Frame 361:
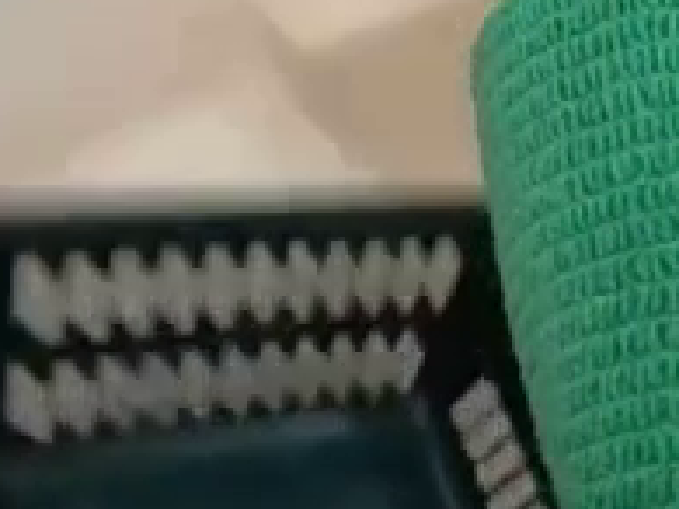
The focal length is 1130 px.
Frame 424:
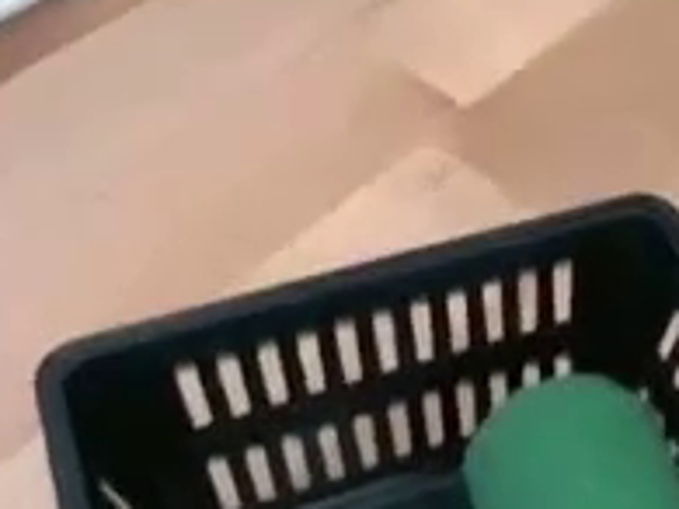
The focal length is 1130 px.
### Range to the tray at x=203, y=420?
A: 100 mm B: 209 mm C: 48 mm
B

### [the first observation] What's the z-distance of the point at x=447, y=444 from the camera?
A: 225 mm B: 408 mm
A

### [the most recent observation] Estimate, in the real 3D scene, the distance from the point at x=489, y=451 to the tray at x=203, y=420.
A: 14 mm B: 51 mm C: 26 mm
B

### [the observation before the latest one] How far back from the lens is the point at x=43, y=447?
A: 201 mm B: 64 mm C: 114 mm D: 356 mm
A

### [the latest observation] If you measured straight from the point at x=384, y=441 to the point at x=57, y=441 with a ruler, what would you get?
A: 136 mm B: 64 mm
B

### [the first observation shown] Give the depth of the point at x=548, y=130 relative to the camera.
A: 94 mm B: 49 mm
A

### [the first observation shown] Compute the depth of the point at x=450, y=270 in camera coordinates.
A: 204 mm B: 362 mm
A

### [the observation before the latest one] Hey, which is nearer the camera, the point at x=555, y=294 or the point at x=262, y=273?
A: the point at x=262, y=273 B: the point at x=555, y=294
B

